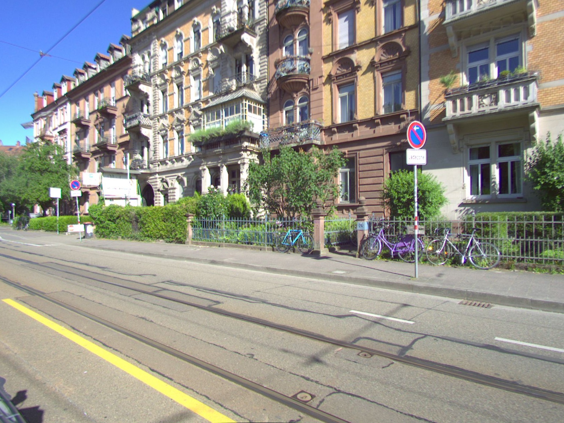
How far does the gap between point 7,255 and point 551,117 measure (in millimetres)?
21644

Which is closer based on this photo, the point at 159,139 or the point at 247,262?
the point at 247,262

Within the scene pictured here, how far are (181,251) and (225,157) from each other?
8230 mm

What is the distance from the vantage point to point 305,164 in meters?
13.0

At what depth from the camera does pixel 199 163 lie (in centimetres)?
2549

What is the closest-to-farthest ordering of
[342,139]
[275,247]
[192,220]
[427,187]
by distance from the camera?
[427,187] < [275,247] < [192,220] < [342,139]

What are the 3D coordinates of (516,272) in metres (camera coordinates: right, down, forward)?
(5.28, 1.34, 8.23)

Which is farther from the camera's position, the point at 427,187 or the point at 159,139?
the point at 159,139

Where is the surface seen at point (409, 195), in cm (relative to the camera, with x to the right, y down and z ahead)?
(379, -46, 1073)

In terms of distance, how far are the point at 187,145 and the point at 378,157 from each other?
609 inches

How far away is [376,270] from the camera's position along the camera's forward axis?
913 cm

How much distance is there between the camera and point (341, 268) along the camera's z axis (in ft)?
31.0

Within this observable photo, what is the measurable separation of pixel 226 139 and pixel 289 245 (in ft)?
32.9

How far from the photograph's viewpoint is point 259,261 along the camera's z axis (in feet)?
36.5

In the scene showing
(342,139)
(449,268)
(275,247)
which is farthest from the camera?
(342,139)

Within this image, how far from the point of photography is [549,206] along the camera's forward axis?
12.3m

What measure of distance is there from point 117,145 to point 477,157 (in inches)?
1202

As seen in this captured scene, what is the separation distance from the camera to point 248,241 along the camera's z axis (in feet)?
46.9

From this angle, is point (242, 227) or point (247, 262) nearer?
point (247, 262)

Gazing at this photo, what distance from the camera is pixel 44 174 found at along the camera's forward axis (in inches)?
1410

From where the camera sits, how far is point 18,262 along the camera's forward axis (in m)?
11.7

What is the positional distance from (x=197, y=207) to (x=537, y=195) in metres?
13.8

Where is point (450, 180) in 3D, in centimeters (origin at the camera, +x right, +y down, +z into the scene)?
(703, -126, 1512)
